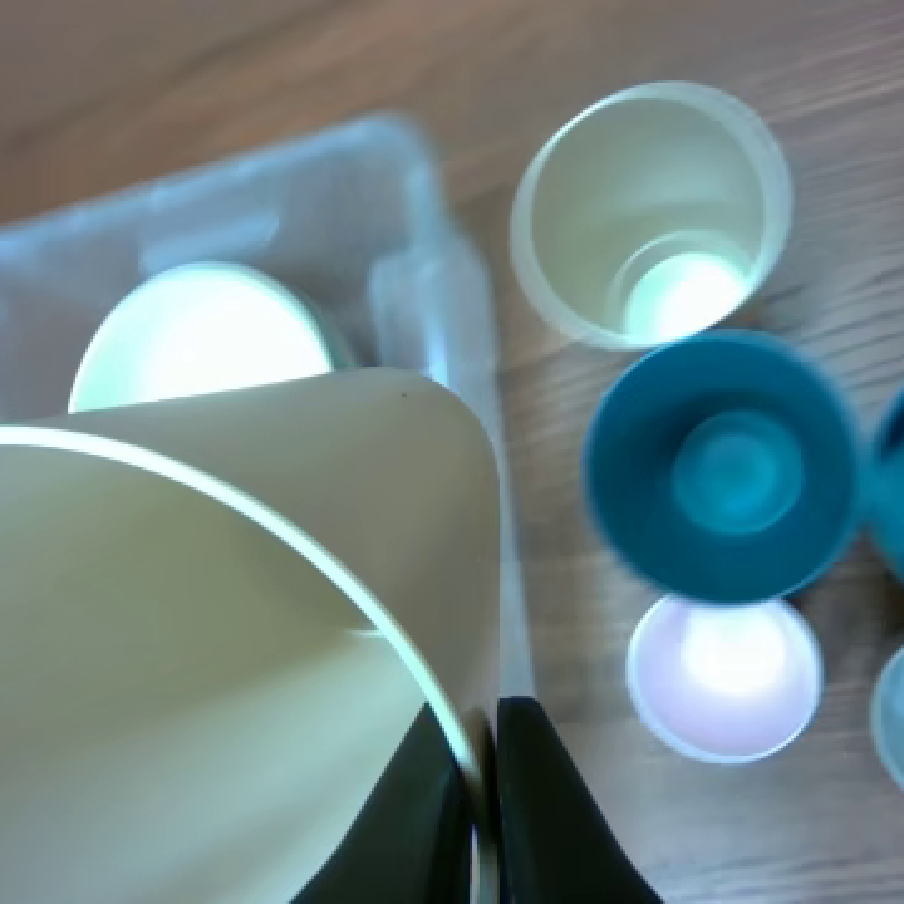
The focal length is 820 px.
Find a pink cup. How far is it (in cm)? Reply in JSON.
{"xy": [721, 661], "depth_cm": 38.6}
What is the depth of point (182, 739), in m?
0.149
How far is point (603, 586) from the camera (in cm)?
44.2
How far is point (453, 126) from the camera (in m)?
0.491
